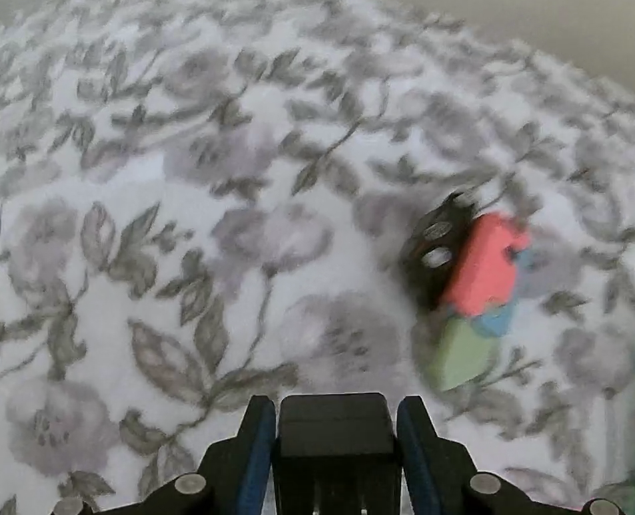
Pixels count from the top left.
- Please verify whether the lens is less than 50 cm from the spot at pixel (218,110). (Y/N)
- Y.
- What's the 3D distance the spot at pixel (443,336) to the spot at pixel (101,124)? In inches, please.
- About 11.7 in.
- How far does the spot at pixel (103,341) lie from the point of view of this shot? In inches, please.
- About 7.9 in.
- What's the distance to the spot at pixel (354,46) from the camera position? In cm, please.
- About 34.0 cm.
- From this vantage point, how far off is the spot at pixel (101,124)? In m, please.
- About 0.288 m.
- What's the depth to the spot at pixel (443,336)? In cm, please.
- About 18.9 cm.
